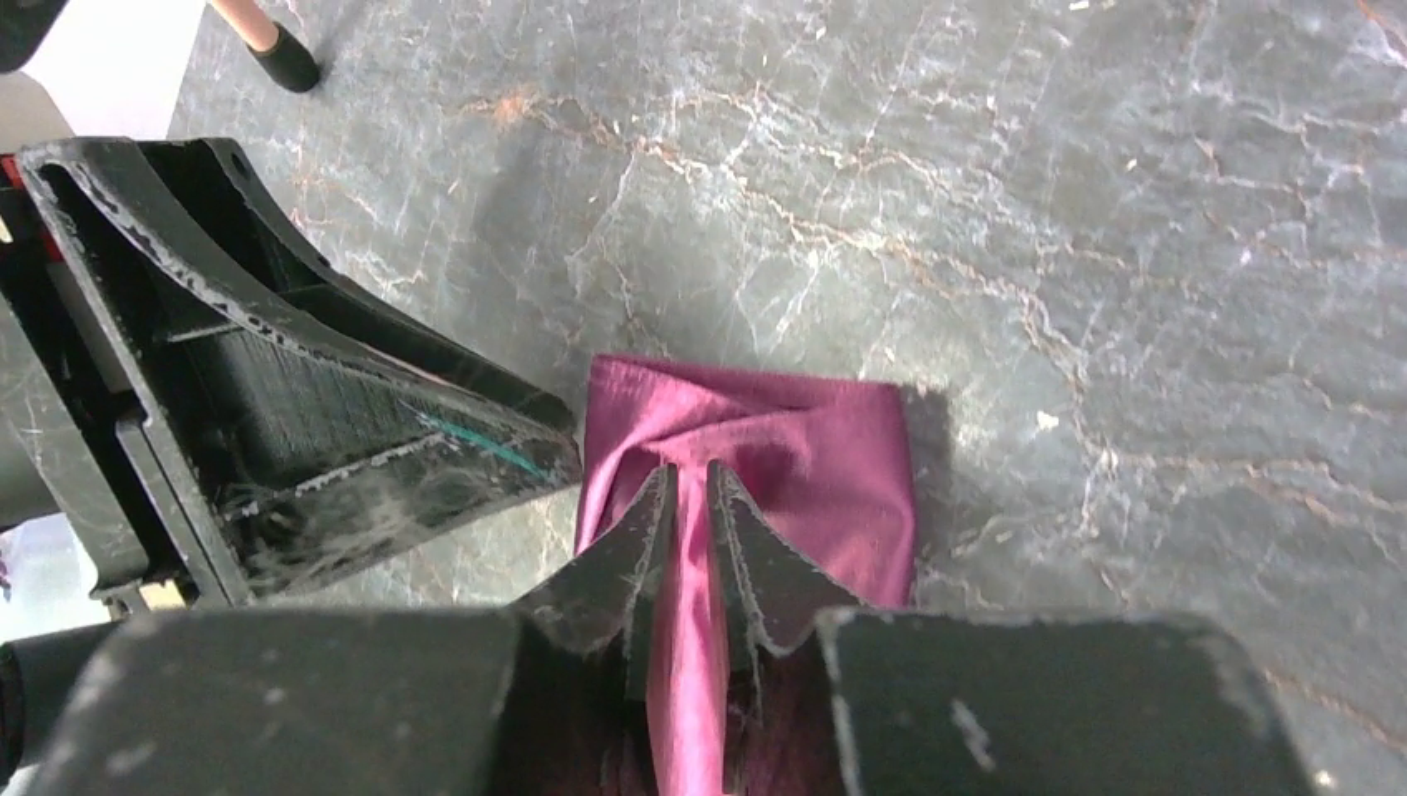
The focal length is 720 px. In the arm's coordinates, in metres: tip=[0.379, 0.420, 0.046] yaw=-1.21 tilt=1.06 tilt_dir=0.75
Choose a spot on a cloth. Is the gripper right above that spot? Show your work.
Cloth: pixel (808, 438)
Spot straight below the gripper: (775, 473)
Error right in the image ~ 0.016 m
Error up in the image ~ 0.009 m
Image right, in the arm's axes = (cos(yaw), sin(yaw)) = (cos(-1.21), sin(-1.21)) = (0.353, -0.936)
Image up, in the arm's axes = (-sin(yaw), cos(yaw)) = (0.936, 0.353)
Move = error right * image right + error up * image up = 0.016 * (0.353, -0.936) + 0.009 * (0.936, 0.353) = (0.014, -0.012) m
New position = tip + move = (0.379, 0.420) + (0.014, -0.012) = (0.393, 0.408) m
Length of the move = sqrt(0.014**2 + (-0.012)**2) = 0.018 m
Lined up (within 0.02 m)? 0.018 < 0.02, so yes
